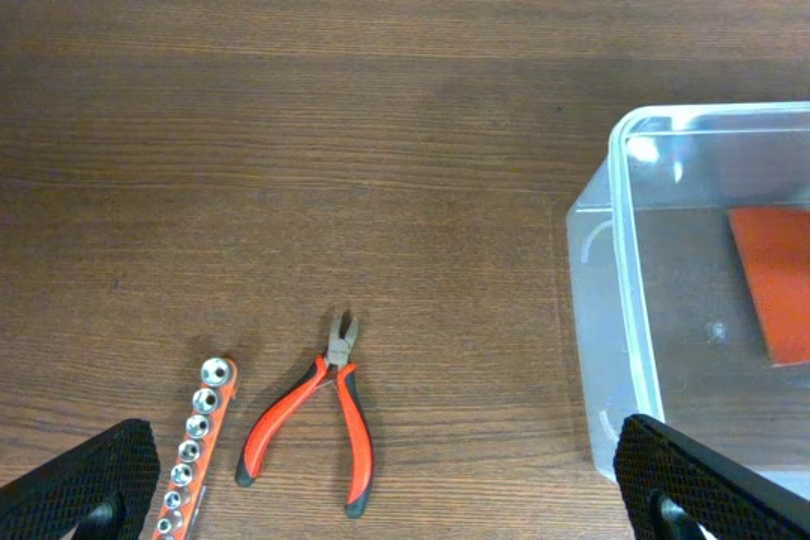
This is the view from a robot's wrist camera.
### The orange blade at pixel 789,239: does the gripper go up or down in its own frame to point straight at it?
down

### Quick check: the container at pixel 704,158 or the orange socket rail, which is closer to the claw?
the orange socket rail

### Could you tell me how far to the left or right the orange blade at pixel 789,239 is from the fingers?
24.4 cm right

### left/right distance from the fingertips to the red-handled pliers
3.2 cm left

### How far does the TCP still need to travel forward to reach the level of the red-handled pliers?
around 16.0 cm

